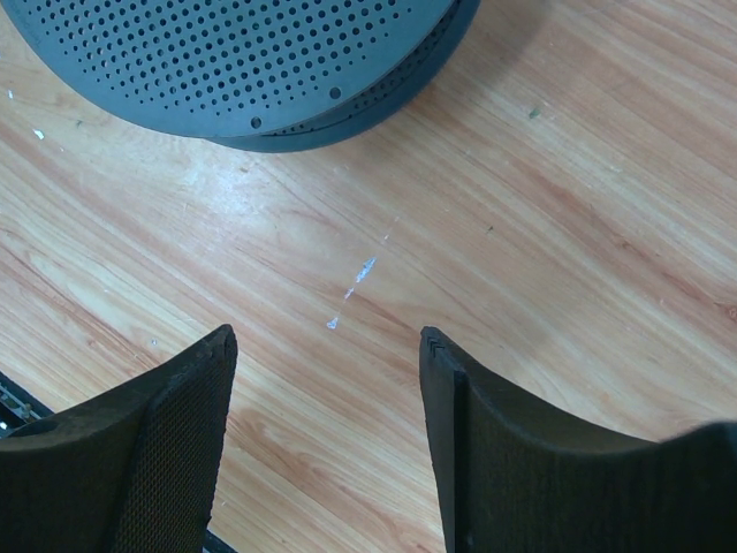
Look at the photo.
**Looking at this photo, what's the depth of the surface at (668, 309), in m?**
around 0.226 m

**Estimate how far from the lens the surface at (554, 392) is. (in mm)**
around 239 mm

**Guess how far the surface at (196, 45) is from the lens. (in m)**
around 0.171 m

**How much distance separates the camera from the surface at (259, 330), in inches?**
around 10.1 in

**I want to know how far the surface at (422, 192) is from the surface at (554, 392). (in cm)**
around 11.4 cm

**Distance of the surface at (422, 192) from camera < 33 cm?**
yes

